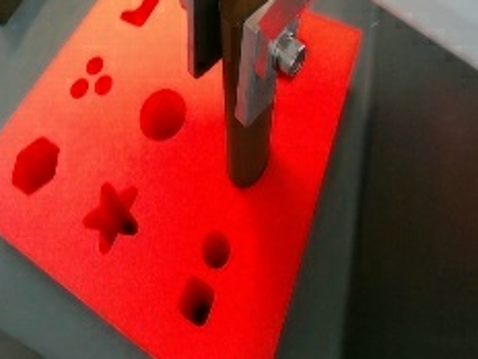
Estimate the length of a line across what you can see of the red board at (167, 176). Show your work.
True size ≈ 22.8 cm
Edges: (9, 123), (310, 225)
Size in the image = √((310 - 9)² + (225 - 123)²) = 318 px
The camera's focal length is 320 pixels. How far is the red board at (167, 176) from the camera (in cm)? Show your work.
Depth = focal length · true size / size in the image = 320 · 22.8 / 318 = 22.9 cm
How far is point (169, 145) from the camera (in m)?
0.228
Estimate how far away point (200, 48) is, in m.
0.137
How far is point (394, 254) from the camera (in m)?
0.186
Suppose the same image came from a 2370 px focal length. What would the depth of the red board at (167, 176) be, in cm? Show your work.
Depth = focal length · true size / size in the image = 2370 · 22.8 / 318 = 169.9 cm
